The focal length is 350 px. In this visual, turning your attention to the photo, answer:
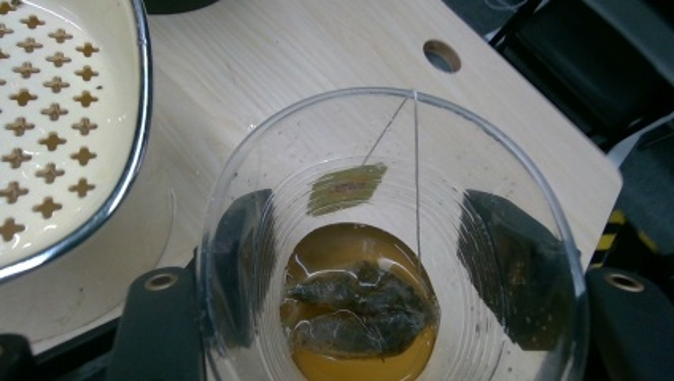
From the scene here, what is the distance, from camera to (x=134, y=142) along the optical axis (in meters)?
0.104

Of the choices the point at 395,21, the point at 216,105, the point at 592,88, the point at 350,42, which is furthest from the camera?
the point at 592,88

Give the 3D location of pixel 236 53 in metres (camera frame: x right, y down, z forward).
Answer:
(-0.087, -0.119, 0.298)

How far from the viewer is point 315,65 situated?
321 mm

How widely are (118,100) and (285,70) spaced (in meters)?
0.190

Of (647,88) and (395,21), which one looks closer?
(395,21)

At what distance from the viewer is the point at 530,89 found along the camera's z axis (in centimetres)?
41.6

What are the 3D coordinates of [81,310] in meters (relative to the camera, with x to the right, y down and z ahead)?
(-0.139, 0.066, 0.187)

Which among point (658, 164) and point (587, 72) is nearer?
point (587, 72)

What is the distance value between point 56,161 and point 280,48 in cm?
23.5

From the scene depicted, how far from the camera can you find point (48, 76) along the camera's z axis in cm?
13.2

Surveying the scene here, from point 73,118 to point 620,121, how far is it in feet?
3.652

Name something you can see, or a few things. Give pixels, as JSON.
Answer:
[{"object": "tea bag", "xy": [358, 313]}, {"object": "clear plastic cup", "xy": [388, 238]}]

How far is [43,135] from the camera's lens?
12.2 centimetres

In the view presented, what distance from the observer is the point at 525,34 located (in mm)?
919

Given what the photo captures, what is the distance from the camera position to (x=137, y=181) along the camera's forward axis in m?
0.225

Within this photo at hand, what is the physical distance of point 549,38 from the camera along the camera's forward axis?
0.915 metres

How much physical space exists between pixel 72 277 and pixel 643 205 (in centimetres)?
196.5
